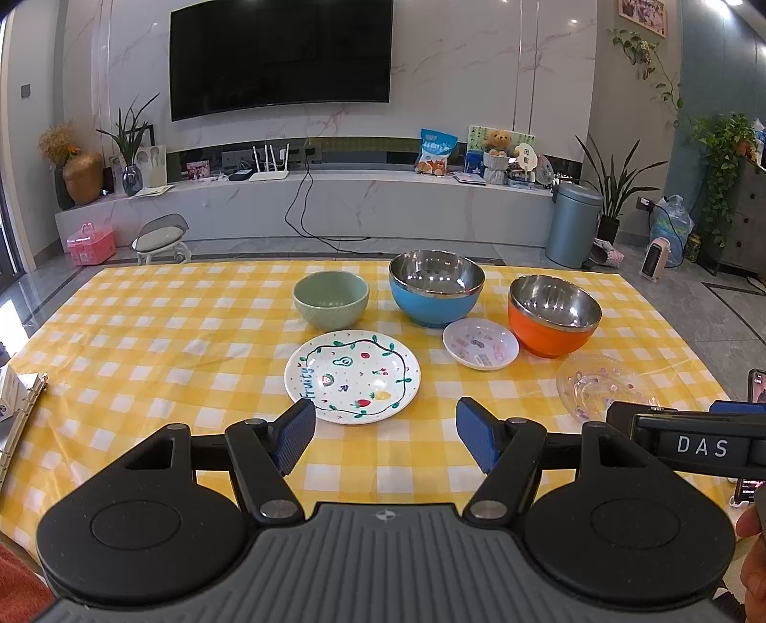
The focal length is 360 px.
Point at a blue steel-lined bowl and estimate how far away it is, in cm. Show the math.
Pixel: (434, 295)
Opposite edges: (389, 285), (480, 293)
Span in pixels = √((480 − 389)² + (293 − 285)²) = 91 px
True span ≈ 10.8 cm
Distance from the camera = focal length × true span ÷ span in pixels = 360 × 10.8 ÷ 91 = 42.7 cm
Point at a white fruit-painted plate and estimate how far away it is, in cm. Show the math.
Pixel: (352, 376)
Opposite edges: (283, 377), (421, 377)
Span in pixels = 421 − 283 = 138 px
True span ≈ 14.1 cm
Distance from the camera = focal length × true span ÷ span in pixels = 360 × 14.1 ÷ 138 = 36.8 cm
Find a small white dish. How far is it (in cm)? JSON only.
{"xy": [480, 344], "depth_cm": 42.4}
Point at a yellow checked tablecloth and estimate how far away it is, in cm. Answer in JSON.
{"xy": [158, 336], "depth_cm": 41.2}
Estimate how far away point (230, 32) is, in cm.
118.4
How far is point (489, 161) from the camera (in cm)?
159.2
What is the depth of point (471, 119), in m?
1.580
